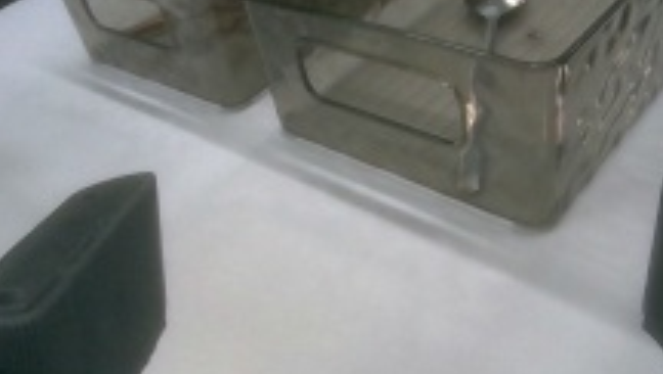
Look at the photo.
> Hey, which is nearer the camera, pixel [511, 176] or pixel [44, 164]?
Pixel [511, 176]
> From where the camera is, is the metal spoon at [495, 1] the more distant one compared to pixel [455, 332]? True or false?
True
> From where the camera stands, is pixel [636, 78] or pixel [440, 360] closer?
Pixel [440, 360]
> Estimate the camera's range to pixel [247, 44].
Roughly 34.6 centimeters
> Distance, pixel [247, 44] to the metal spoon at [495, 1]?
Roughly 15.3 centimeters
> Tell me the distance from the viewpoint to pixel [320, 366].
Roughly 23.2 centimeters
